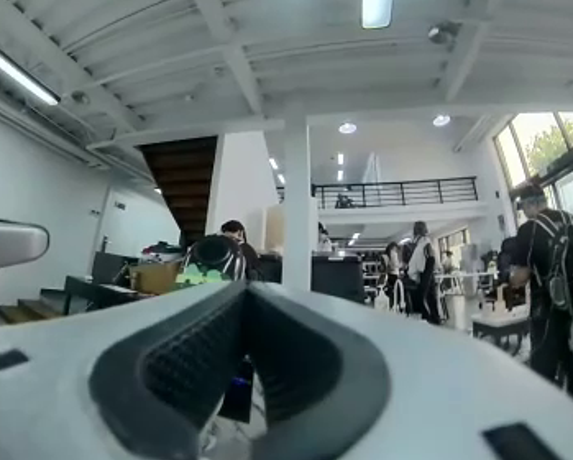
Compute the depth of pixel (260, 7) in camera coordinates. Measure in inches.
Pixel (260, 7) sits about 49.2 inches away.
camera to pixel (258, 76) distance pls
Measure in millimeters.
1965 millimeters from the camera.
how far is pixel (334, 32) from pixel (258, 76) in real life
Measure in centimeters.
Straight line: 80.9 centimeters.
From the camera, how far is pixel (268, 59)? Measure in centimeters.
It's about 176.7 centimeters away.
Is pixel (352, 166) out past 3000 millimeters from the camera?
yes
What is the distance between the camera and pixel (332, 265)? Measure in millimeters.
Its depth is about 2280 millimeters.
